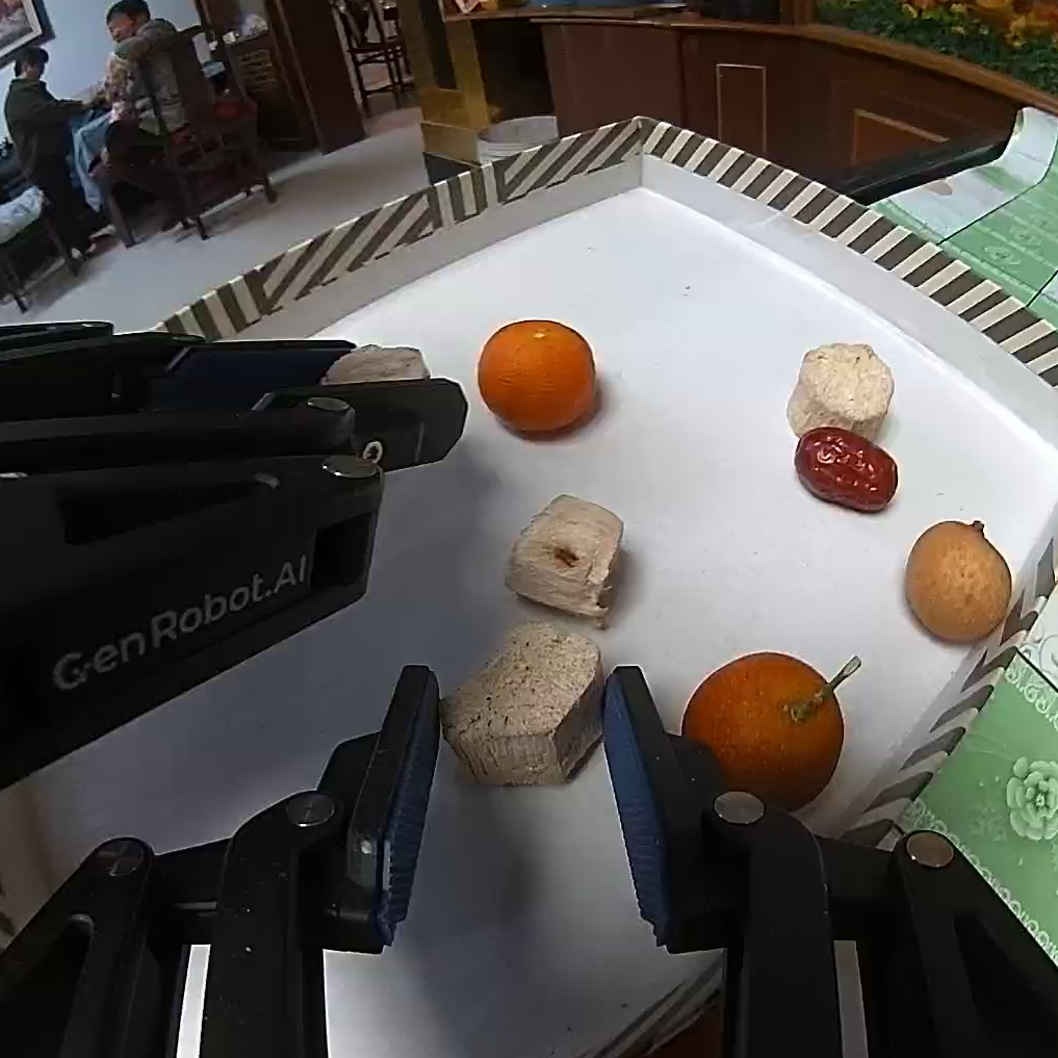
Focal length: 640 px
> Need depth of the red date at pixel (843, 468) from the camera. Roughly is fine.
That's 14 cm.
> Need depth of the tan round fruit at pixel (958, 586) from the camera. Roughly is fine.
That's 11 cm.
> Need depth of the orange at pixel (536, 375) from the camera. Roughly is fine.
That's 16 cm.
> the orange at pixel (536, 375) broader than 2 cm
yes
